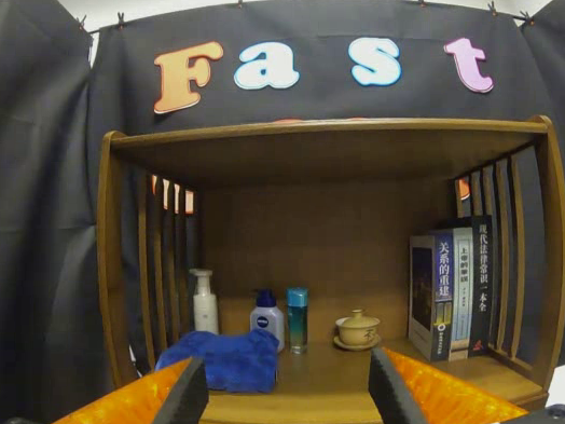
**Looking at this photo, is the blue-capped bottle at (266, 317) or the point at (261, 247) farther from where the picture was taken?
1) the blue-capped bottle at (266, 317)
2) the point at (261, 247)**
2)

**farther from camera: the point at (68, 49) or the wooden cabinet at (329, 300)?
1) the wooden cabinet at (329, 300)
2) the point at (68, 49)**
2)

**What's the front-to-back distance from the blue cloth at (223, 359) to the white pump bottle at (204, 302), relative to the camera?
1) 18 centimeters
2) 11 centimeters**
1)

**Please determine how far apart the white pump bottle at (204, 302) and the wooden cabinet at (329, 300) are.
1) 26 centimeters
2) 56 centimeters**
1)

